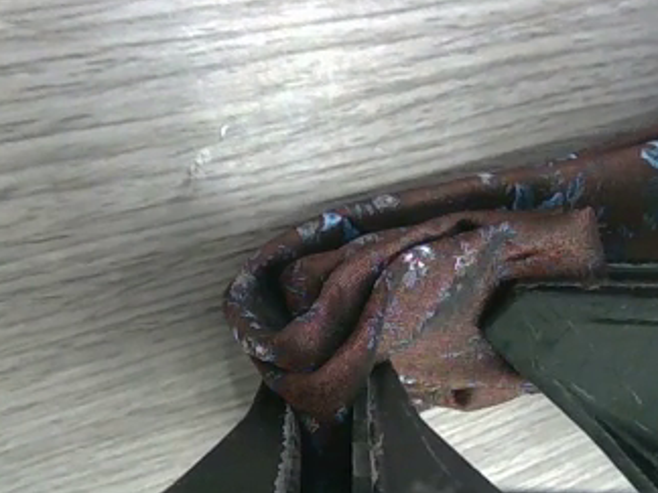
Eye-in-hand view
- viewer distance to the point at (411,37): 5.7 inches.
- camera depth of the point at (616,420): 5.8 inches.
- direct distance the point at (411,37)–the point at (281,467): 3.3 inches.
